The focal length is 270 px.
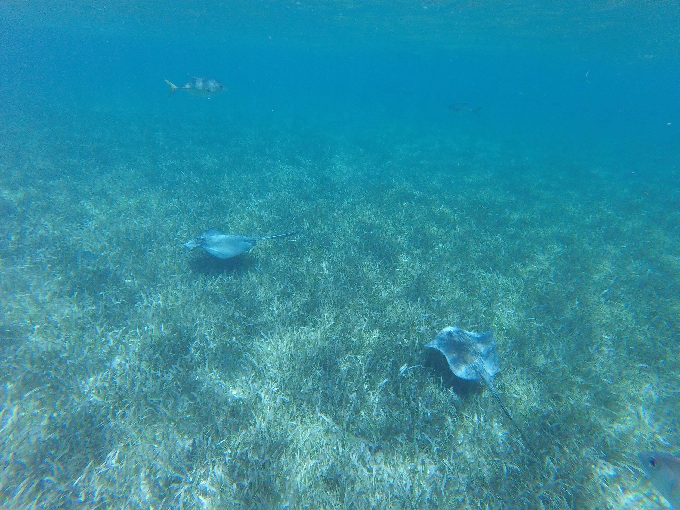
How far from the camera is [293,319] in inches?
196

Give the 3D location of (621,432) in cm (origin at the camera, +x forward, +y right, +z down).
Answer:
(365, 383, 241)

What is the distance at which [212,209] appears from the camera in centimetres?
930

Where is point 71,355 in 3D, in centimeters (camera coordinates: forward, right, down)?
(396, -395, 149)

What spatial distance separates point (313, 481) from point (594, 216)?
14543 millimetres

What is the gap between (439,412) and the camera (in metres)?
3.58

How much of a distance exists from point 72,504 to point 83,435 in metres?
0.69

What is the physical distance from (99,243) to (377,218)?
784 centimetres

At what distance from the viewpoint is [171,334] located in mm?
4367

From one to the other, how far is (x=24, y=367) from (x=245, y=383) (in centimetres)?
308

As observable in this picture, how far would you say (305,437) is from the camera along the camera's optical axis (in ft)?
10.3

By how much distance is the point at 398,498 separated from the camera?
273 centimetres

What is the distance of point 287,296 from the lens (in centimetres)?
557

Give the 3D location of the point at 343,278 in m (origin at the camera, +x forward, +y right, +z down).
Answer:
(6.07, 0.08, 0.52)

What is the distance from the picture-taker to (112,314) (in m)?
4.90

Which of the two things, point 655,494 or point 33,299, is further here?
point 33,299

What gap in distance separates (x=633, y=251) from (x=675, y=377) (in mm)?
6132

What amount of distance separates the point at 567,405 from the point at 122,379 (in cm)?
632

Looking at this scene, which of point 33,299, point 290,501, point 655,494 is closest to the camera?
point 290,501

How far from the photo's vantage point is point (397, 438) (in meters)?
3.25

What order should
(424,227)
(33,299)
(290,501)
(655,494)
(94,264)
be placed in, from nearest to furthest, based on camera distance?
(290,501), (655,494), (33,299), (94,264), (424,227)

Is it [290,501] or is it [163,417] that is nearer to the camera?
[290,501]

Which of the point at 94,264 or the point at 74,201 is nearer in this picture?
the point at 94,264
